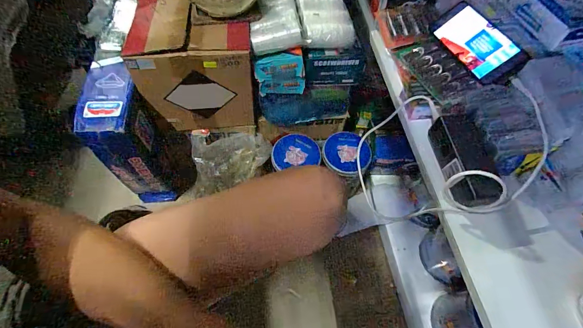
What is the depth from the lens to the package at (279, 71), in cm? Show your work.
Edge pixels: (254, 73), (304, 73)
Actual size across the view ≈ 9.8 cm
Apparent size = 304 - 254 = 50 px
Focal length ≈ 300 px
Depth = focal length × actual size / apparent size = 300 × 9.8 / 50 = 58.8 cm
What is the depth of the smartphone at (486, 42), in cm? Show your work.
Edge pixels: (447, 12), (511, 76)
Actual size across the view ≈ 15.4 cm
Apparent size = √((511 - 447)² + (76 - 12)²) = 91 px
Depth = focal length × actual size / apparent size = 300 × 15.4 / 91 = 50.8 cm
